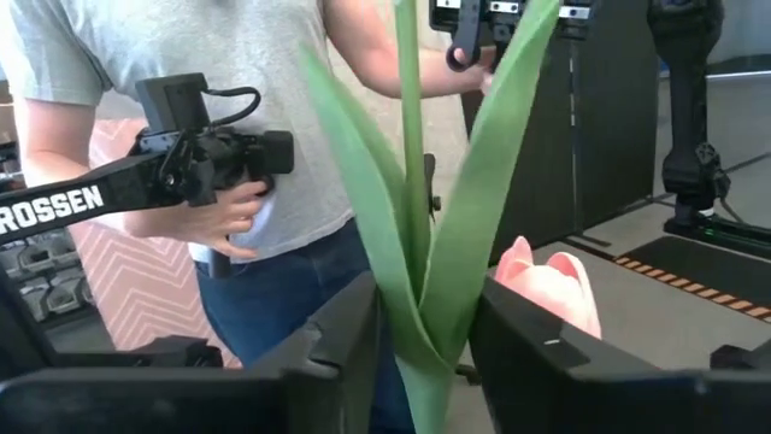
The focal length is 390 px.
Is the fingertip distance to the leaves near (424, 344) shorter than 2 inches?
yes
